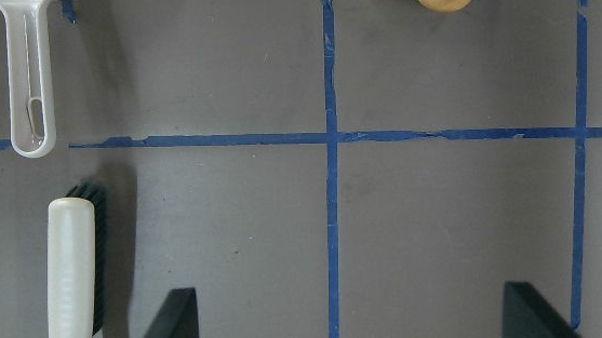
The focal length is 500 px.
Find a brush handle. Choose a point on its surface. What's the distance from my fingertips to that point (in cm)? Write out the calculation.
Where the fingertips would meet: pixel (346, 296), depth ≈ 16.0 cm
Brush handle: pixel (70, 215), depth ≈ 42.7 cm
Ahead = object depth − fingertip depth = 42.7 − 16.0 = 26.7 cm
Right of the fingertips ≈ -21.4 cm
Down from the fingertips ≈ 2.7 cm
Total distance = √(ahead² + right² + down²) = √(26.7² + (-21.4)² + 2.7²) = 34.3 cm
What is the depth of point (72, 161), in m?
0.479
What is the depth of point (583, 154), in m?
0.479
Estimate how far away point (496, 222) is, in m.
0.484
